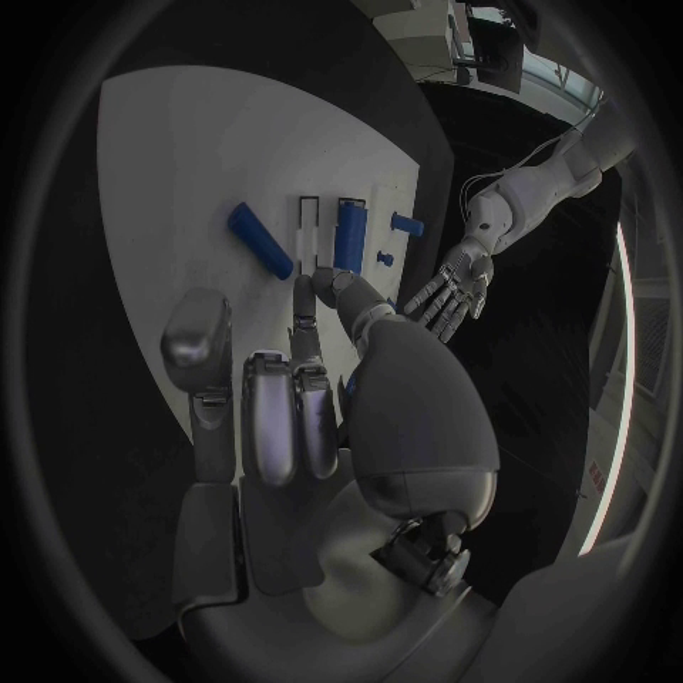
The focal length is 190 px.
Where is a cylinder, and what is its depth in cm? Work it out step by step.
Position in the image: (261, 239)
Edges: (231, 211), (290, 273)
Apparent size = sqrt((290 - 231)**2 + (273 - 211)**2) = 86 px
True size ~ 5.3 cm
Depth = focal length * true size / apparent size = 190 * 5.3 / 86 = 11.7 cm
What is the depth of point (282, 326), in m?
0.17
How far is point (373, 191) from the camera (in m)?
0.20
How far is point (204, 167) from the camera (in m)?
0.07
